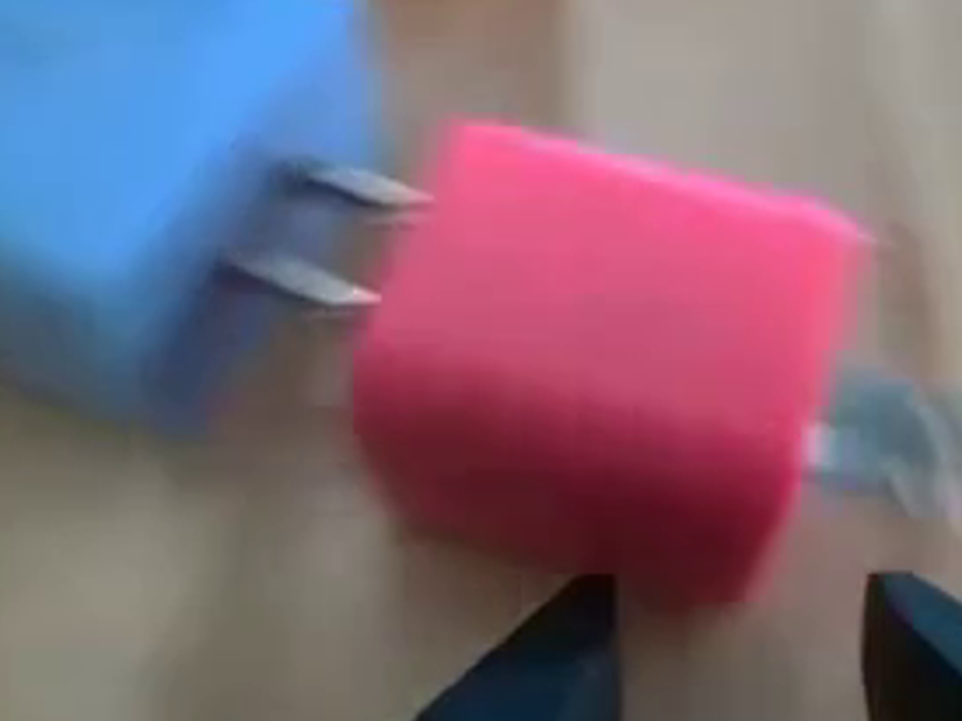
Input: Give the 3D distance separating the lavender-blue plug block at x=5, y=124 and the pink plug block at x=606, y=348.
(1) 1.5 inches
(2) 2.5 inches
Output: (2) 2.5 inches
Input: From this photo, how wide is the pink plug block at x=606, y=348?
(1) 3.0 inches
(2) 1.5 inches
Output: (2) 1.5 inches
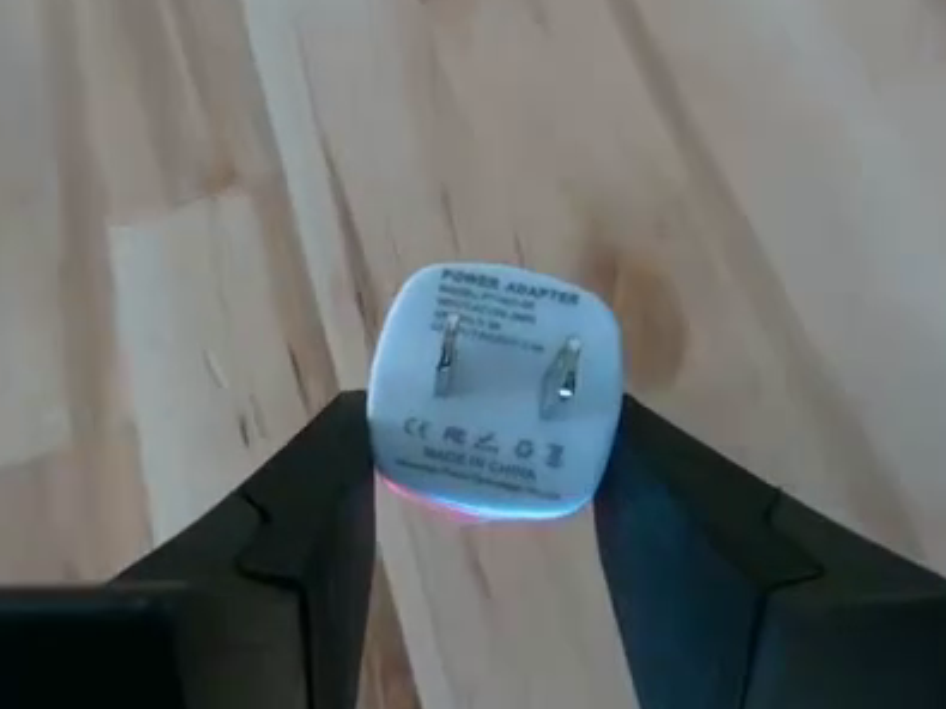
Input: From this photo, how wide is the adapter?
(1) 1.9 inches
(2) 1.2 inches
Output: (2) 1.2 inches
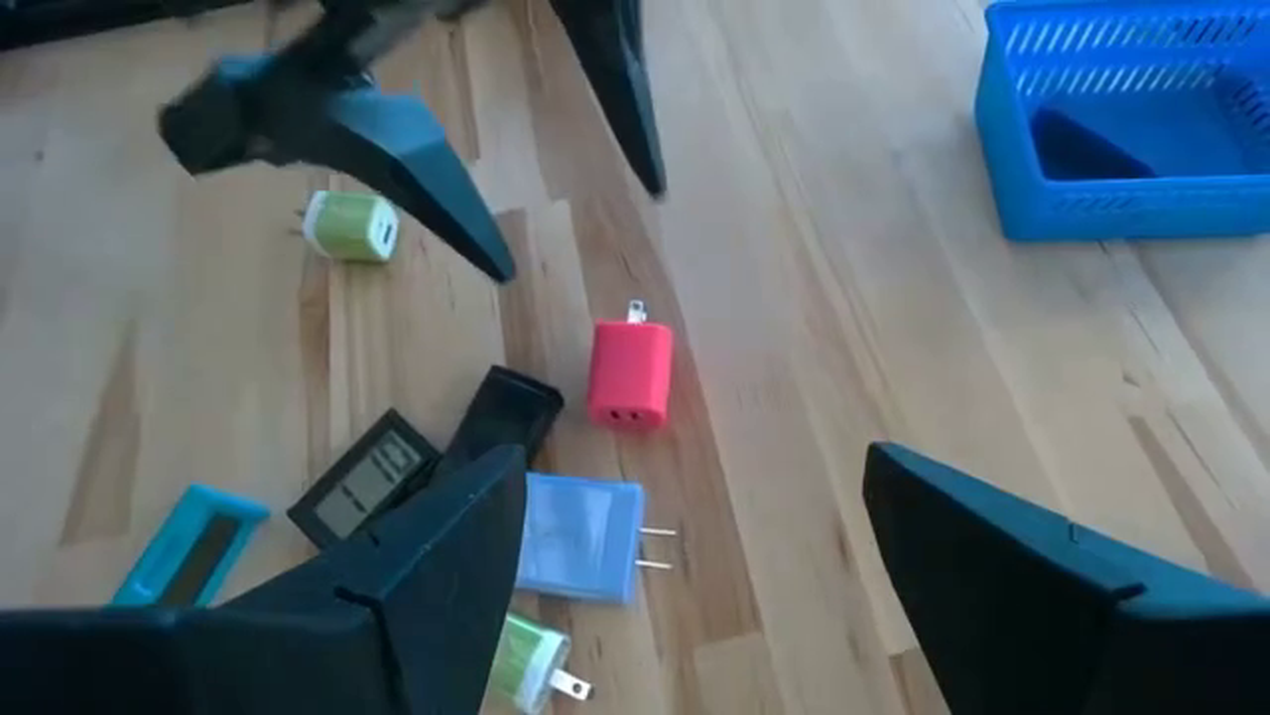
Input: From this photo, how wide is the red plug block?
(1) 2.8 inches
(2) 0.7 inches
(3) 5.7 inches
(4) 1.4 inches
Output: (4) 1.4 inches
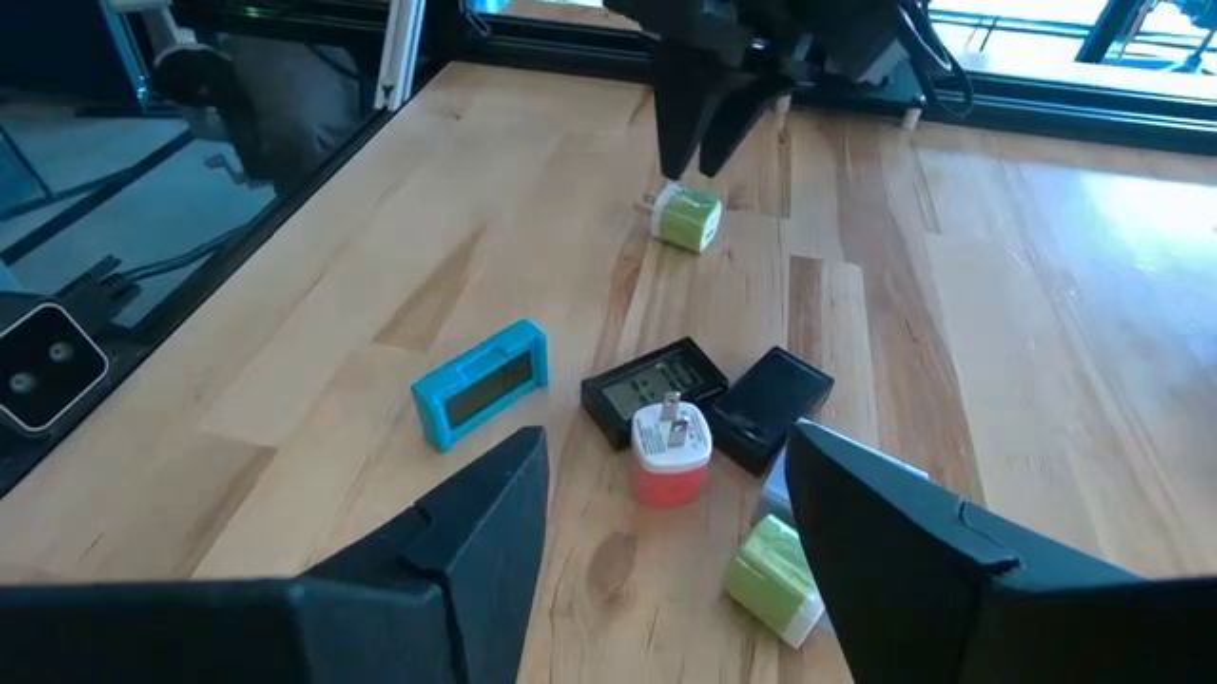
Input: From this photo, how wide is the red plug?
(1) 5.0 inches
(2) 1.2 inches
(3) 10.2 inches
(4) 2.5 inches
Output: (2) 1.2 inches
